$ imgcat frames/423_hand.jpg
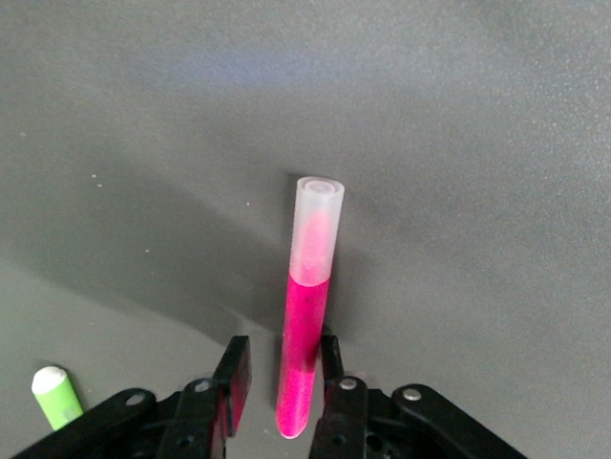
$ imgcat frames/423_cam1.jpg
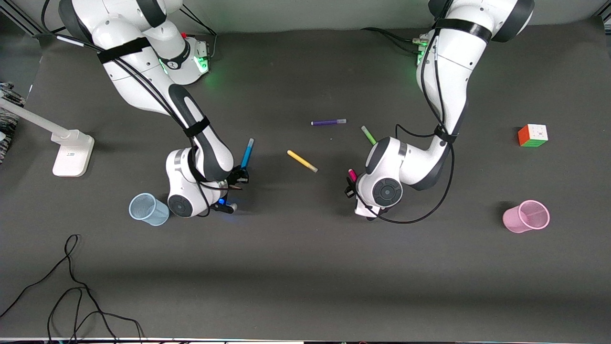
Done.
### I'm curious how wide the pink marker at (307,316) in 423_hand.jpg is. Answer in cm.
The estimated width of the pink marker at (307,316) in 423_hand.jpg is 1.5 centimetres.

